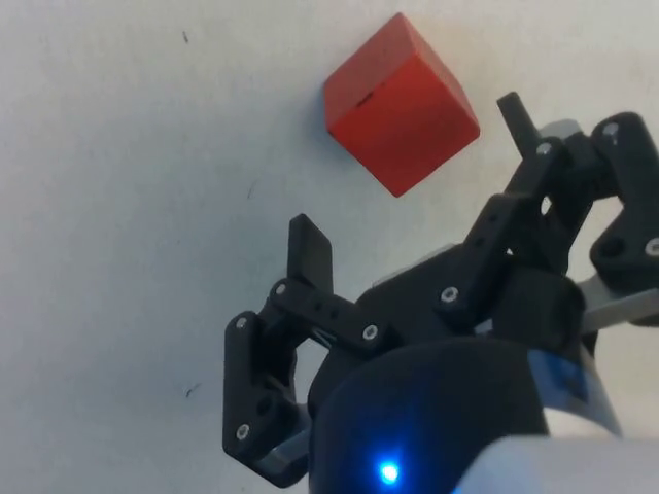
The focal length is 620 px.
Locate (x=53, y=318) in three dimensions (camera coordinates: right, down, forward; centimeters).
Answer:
(-17.5, 3.8, 39.6)

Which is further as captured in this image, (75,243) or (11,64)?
(75,243)

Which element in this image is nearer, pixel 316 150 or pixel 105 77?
pixel 105 77

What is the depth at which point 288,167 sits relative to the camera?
334mm

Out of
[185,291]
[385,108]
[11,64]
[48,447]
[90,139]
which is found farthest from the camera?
[48,447]

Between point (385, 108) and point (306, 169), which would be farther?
point (306, 169)

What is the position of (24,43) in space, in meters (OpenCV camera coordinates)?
(-0.142, -0.099, 0.291)

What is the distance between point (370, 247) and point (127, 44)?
168mm

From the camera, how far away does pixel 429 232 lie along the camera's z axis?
36.3 centimetres

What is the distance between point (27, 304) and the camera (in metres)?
0.388

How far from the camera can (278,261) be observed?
14.71 inches

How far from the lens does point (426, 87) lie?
254 mm

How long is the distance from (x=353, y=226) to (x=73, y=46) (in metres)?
0.168

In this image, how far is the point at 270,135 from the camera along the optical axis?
322 millimetres

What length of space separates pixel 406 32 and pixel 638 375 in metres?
0.317

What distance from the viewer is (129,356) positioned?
0.418 meters

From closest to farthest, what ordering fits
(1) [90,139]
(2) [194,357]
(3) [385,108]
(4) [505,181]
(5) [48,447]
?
(3) [385,108] < (1) [90,139] < (4) [505,181] < (2) [194,357] < (5) [48,447]

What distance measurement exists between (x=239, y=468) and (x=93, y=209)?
0.834 ft

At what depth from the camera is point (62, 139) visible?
321 mm

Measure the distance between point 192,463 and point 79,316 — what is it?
16.6 centimetres

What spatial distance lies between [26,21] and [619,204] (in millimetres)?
318

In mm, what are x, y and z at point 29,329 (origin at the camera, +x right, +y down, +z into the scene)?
(-192, 46, 401)

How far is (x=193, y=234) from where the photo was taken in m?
0.359
